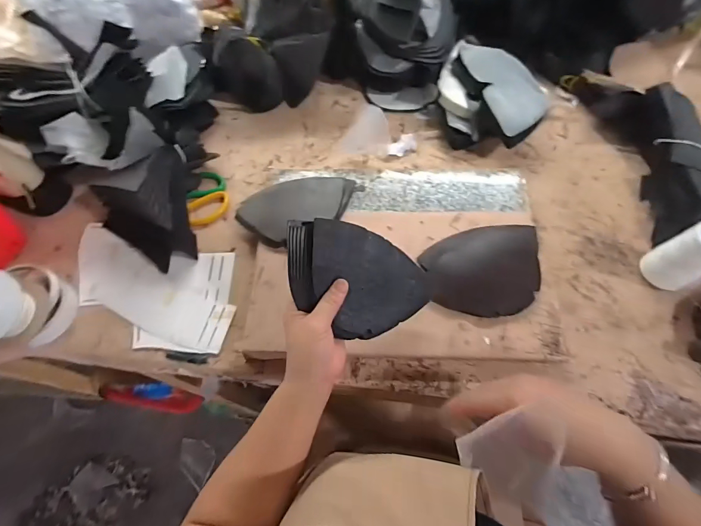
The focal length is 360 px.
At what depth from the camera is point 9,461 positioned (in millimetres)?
1068

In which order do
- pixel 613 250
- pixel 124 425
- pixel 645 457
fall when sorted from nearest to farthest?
1. pixel 645 457
2. pixel 613 250
3. pixel 124 425

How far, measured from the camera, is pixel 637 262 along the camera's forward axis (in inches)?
19.40

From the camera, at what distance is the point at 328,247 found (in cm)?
37.0

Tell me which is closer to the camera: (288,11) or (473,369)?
(473,369)

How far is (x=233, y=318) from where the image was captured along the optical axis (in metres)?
0.491

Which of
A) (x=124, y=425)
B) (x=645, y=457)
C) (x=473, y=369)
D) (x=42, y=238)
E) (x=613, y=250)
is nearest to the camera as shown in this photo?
(x=645, y=457)

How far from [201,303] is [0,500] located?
3.797 ft

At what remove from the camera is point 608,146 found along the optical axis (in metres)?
0.587

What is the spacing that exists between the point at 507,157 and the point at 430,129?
14.1cm

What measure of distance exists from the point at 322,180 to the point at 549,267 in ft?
1.172

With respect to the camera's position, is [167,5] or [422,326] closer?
[422,326]

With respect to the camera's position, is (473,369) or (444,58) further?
(444,58)

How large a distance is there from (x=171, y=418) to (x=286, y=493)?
0.995m

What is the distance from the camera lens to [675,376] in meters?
0.429

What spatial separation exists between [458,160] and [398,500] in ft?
1.623

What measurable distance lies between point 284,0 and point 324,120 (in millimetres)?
206

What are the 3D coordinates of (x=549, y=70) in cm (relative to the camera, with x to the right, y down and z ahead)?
(37.2, -35.8, 66.6)

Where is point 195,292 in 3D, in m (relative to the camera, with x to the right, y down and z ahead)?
(-0.221, 0.042, 0.510)

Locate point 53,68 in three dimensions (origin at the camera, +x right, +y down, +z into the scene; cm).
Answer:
(-42.5, -27.8, 51.1)

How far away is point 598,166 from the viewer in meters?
0.573

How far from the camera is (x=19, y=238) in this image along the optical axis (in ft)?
1.856

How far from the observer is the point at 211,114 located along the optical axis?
65.0 centimetres
